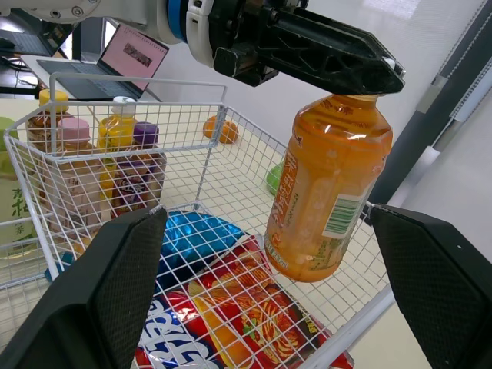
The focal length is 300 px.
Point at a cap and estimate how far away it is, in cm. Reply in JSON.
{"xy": [74, 128], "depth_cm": 29.1}
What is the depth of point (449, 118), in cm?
64.0
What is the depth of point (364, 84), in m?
0.136
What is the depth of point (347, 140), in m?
0.157
